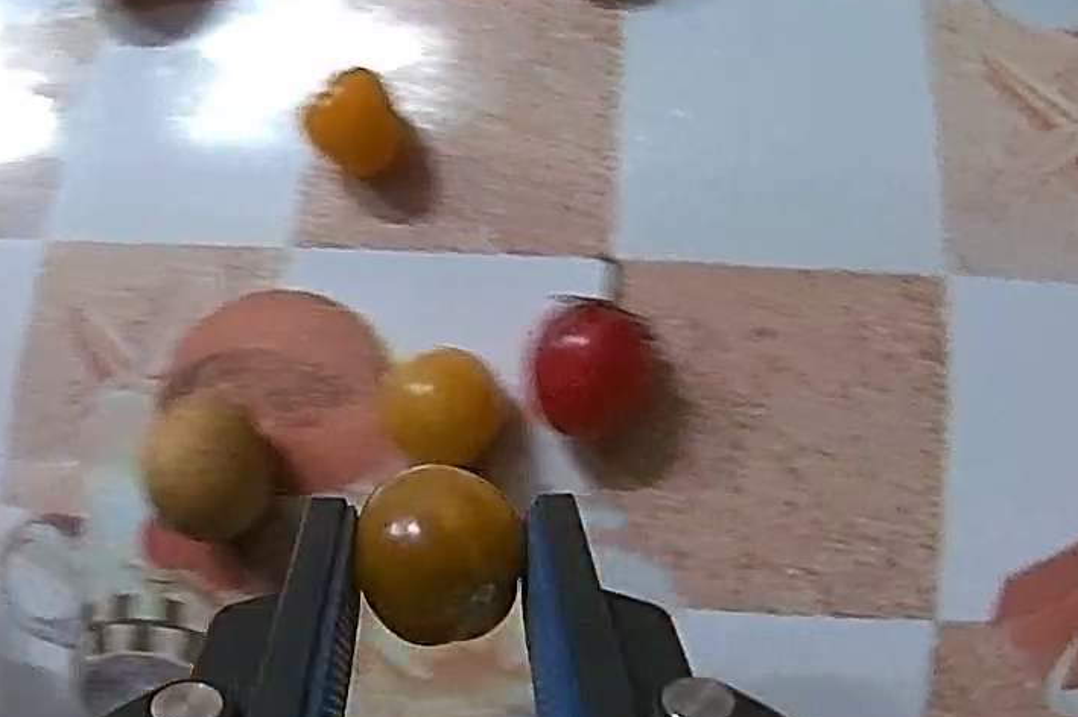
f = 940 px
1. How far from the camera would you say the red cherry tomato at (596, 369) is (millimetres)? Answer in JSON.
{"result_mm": 154}
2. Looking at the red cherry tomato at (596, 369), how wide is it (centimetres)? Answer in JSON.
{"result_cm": 2.1}
